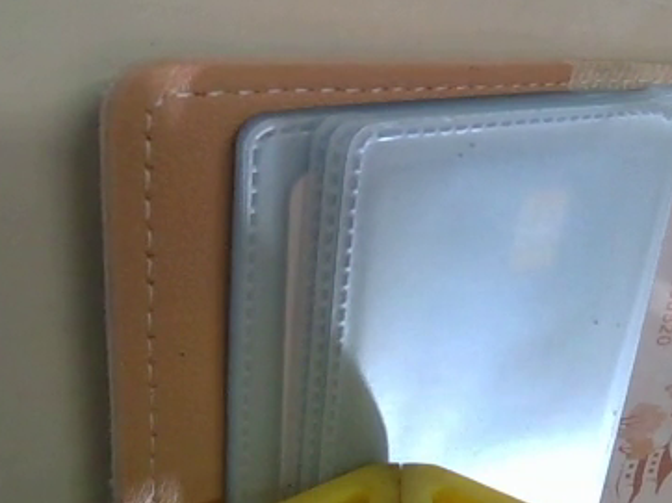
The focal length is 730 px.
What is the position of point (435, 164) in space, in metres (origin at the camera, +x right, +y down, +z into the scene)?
(0.011, -0.009, 0.078)

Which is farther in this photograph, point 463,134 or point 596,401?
point 596,401

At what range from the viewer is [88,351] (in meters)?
0.080

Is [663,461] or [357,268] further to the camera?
[663,461]

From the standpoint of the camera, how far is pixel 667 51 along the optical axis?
0.106m

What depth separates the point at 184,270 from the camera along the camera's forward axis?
7.5 cm

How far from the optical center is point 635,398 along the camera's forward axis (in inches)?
4.64

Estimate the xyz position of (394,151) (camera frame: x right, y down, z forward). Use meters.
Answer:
(0.006, -0.010, 0.075)

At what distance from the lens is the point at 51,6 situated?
6.5 centimetres

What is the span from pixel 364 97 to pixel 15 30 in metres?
0.034

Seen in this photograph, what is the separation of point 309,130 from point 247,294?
18 millimetres

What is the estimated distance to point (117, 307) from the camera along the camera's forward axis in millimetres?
74

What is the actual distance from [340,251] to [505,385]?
3.5cm

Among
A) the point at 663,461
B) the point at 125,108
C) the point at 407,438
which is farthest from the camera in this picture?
the point at 663,461

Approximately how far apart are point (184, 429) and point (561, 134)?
55 mm

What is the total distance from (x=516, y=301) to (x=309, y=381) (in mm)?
29

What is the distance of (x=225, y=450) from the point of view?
85 millimetres

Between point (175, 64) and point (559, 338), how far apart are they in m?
0.062

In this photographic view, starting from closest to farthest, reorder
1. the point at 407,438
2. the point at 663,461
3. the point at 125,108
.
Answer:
the point at 125,108
the point at 407,438
the point at 663,461

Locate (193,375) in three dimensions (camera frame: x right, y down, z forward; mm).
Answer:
(-15, 13, 80)

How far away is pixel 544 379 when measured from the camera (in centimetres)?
10.1

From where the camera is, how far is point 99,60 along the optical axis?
69 millimetres
